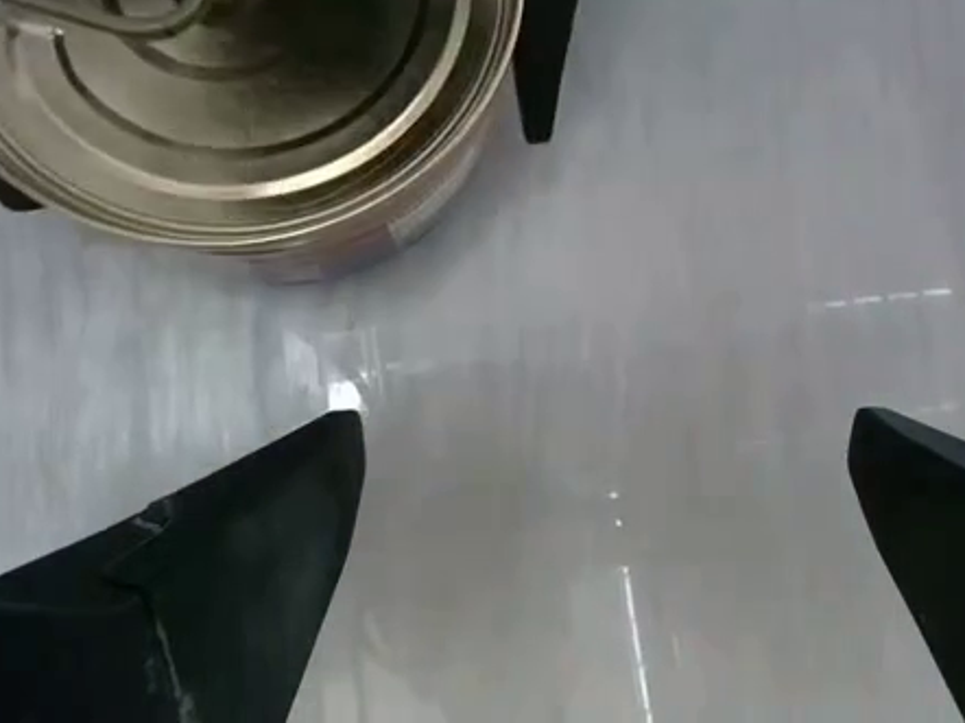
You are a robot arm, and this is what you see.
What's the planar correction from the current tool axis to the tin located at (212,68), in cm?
left by 6.0 cm, then up by 5.5 cm
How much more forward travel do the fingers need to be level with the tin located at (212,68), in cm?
1.2 cm
